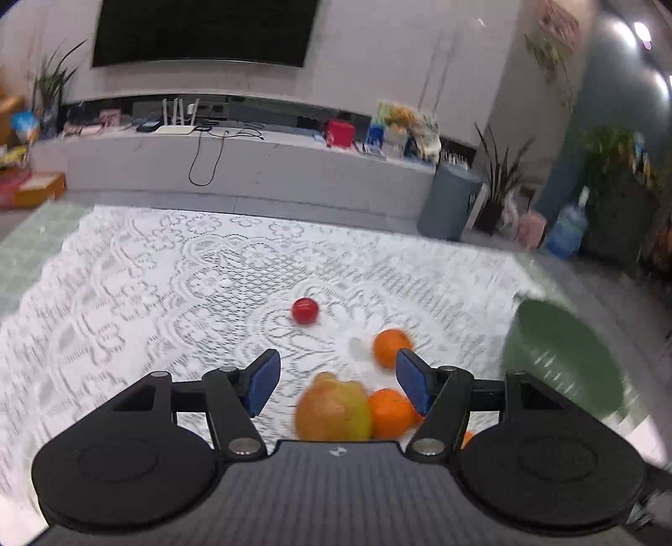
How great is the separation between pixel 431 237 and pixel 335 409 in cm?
152.9

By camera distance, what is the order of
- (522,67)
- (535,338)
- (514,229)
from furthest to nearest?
(514,229) > (522,67) > (535,338)

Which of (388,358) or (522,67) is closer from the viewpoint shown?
(388,358)

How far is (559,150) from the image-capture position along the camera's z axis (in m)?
1.829

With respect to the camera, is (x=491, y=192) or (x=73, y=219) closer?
(x=73, y=219)

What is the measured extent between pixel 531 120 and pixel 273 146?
1.763 metres

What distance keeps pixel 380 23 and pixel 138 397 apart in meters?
1.864

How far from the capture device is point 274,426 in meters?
0.255

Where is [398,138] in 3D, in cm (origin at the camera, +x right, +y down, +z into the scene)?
(34.0, -78.3, 158.5)

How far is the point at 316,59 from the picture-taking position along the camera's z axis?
1.359m

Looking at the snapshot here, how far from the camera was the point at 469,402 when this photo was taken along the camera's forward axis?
8.4 cm

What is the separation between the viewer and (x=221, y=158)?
1375mm

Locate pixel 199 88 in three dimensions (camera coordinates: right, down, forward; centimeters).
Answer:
(-74.4, -103.7, 134.3)

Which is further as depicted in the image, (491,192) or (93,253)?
(491,192)

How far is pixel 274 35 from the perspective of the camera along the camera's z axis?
1169mm

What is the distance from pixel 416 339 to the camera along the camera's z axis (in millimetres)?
385

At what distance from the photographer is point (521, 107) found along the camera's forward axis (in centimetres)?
162.1

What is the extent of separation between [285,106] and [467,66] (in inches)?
44.15

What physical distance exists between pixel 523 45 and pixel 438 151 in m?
1.046

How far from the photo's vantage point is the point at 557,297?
580 mm

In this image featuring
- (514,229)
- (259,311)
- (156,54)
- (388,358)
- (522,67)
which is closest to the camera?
(388,358)

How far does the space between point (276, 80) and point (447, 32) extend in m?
1.030

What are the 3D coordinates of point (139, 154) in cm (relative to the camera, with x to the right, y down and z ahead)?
(-99.7, -63.5, 125.8)
